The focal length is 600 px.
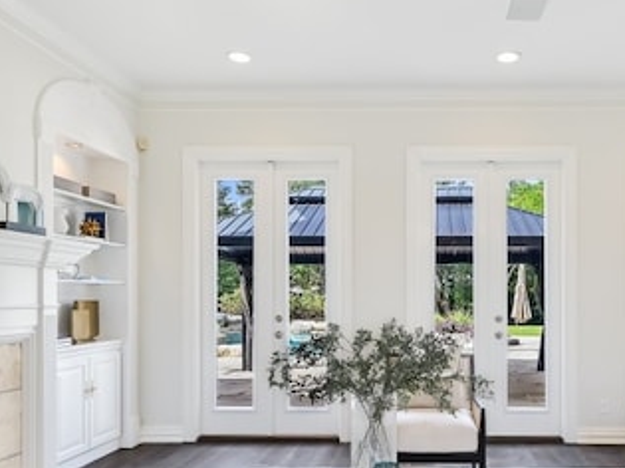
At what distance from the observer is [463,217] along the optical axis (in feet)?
16.4

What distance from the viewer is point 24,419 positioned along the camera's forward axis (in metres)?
3.68

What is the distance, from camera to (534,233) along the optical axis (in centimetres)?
486

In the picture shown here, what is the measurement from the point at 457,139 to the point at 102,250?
3.01m

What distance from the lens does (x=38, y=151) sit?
4.14m

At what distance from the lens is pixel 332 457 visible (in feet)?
14.7

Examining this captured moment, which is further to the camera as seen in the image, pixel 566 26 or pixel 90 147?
pixel 90 147

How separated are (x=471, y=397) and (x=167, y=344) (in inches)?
103

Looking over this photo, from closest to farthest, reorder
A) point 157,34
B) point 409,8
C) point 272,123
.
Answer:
point 409,8
point 157,34
point 272,123

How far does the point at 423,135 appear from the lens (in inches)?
197

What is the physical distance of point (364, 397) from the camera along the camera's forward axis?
7.66 feet

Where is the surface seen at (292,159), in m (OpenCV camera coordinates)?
(-0.12, -0.60, 5.24)

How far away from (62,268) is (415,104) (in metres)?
2.87

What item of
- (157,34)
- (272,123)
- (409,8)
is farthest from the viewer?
(272,123)

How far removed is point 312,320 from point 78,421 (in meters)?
1.85

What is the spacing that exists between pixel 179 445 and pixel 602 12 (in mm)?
4421

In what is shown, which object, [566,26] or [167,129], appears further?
[167,129]

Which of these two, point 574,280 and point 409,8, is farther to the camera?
point 574,280

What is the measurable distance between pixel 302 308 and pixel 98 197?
177 cm

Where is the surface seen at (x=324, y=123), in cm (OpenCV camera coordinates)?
(14, -89, 519)

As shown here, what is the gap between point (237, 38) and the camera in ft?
14.1

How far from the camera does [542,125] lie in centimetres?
483

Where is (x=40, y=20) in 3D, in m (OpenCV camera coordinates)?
(-1.57, -1.25, 4.17)
